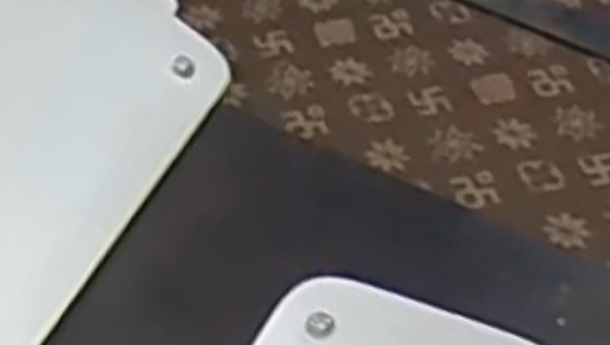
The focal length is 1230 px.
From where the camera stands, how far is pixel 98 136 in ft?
1.83

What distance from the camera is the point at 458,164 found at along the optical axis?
1.909 feet

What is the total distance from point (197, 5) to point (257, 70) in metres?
0.06

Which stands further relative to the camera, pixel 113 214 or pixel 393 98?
pixel 393 98

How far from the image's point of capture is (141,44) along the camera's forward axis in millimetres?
603

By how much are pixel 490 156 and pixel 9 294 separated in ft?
0.77

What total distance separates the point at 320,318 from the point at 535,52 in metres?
0.23

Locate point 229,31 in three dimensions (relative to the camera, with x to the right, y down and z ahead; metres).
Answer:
(-0.040, -0.074, 0.647)

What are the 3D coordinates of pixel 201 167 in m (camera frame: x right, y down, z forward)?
(-0.048, -0.002, 0.571)

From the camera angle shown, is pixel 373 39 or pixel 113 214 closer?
pixel 113 214

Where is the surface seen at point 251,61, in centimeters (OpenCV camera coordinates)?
(-2.8, -5.7, 63.0)

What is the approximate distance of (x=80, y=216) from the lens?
1.735ft

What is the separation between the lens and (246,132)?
0.59 metres

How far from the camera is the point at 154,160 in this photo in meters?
0.56

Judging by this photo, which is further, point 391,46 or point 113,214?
point 391,46

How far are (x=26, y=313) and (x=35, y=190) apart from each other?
0.06 meters

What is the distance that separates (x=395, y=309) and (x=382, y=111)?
0.14m

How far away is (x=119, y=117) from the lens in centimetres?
56.7

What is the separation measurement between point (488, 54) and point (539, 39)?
0.03 metres

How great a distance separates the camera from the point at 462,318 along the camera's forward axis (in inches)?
19.54

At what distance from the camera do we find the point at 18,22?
57.6cm
